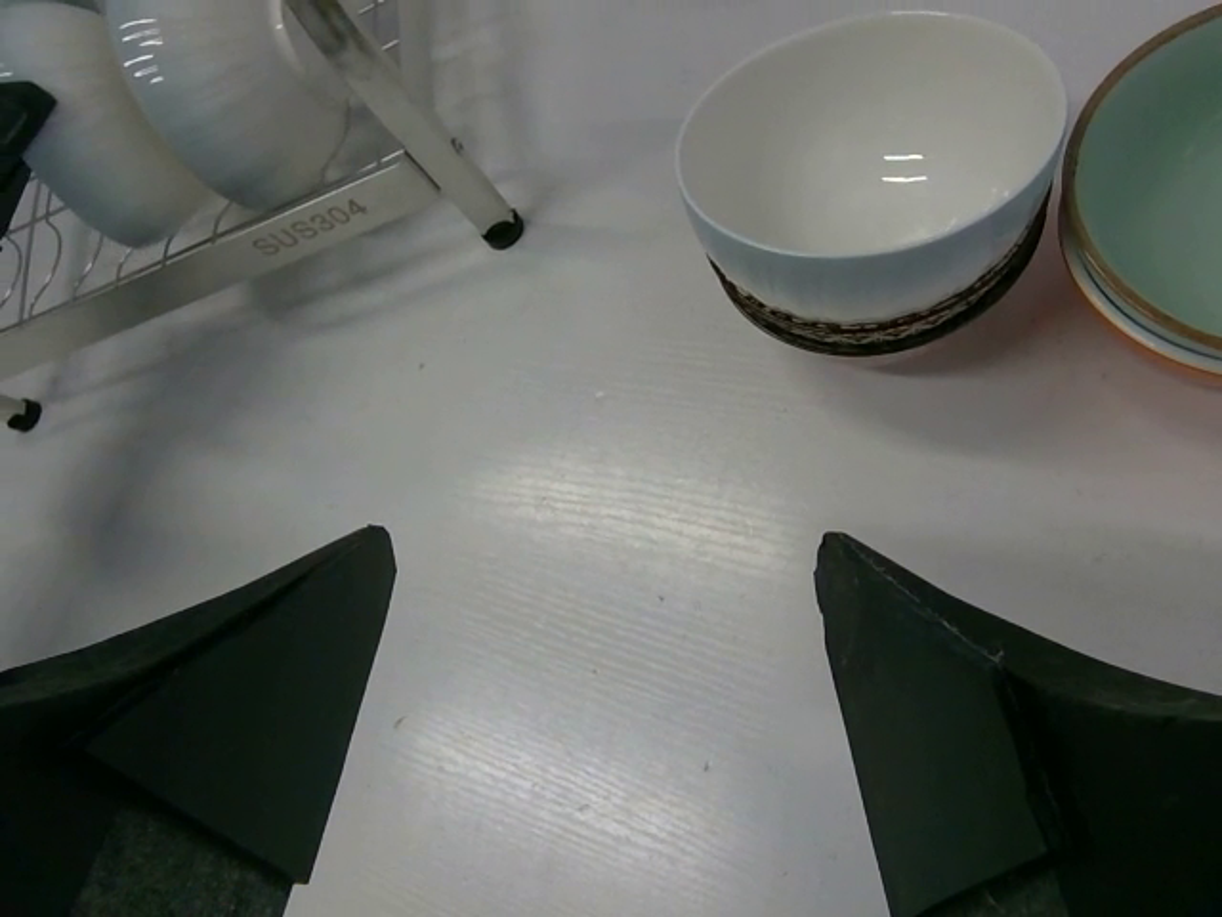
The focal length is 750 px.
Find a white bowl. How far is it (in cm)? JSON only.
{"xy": [869, 134], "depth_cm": 26.4}
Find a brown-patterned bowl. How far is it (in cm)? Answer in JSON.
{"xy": [879, 321], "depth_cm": 23.8}
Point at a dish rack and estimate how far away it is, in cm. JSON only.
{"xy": [306, 230], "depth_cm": 37.3}
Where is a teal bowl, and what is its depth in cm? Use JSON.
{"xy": [1165, 191], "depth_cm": 27.5}
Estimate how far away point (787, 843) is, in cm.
27.3
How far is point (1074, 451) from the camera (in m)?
0.277
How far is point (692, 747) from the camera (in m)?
0.295
